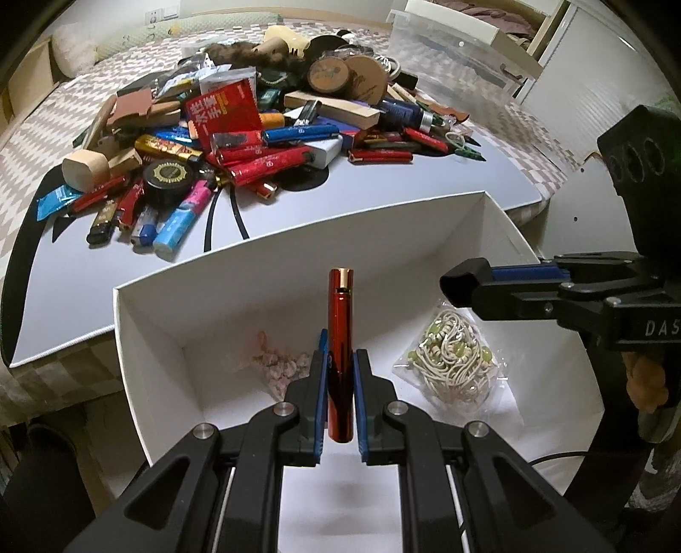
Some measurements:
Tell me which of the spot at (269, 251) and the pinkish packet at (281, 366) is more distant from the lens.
The pinkish packet at (281, 366) is farther.
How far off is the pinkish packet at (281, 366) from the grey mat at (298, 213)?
12.3cm or so.
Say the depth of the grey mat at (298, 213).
About 20.3cm from the camera.
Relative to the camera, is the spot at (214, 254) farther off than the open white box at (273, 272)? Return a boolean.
False
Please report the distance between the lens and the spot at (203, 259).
Approximately 12.0cm.
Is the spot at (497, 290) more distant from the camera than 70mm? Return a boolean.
True
